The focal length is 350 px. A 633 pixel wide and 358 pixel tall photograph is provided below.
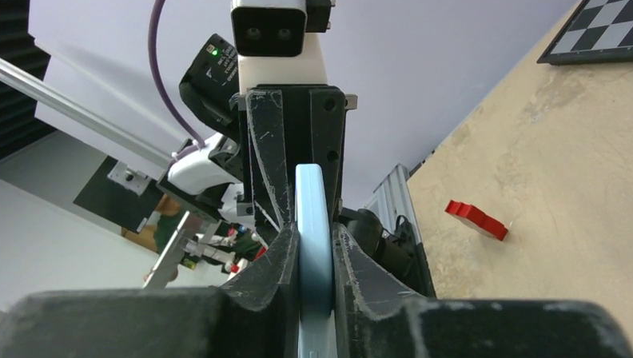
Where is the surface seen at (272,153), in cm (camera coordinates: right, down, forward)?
(-2.6, -1.5, 20.7)

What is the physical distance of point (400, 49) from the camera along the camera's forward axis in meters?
0.67

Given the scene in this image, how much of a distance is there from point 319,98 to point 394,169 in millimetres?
635

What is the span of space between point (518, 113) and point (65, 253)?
10.026 feet

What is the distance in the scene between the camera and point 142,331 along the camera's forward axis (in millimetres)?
31

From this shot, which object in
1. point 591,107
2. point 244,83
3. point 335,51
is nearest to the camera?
point 244,83

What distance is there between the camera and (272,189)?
203mm

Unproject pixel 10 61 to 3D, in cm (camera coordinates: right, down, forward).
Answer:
(-220.6, -84.5, 252.2)

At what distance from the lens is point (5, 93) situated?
105.95 inches

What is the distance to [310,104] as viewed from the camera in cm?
21.6

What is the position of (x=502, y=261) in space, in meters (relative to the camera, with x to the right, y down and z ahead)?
(0.229, 0.102, 0.420)

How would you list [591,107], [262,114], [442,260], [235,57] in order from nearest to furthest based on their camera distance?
[262,114], [235,57], [591,107], [442,260]

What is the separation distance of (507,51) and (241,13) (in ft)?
2.03

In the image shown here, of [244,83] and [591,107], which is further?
[591,107]

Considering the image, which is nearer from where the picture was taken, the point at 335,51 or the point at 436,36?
the point at 436,36

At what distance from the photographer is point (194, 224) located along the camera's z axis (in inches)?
50.79

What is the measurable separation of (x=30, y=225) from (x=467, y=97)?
10.259ft

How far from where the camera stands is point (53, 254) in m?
2.52

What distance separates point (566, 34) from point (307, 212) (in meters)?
0.57

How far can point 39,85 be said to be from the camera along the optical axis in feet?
2.44

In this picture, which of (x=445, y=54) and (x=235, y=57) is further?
(x=445, y=54)

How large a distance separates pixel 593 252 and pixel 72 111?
94.2cm

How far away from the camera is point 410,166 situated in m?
0.81
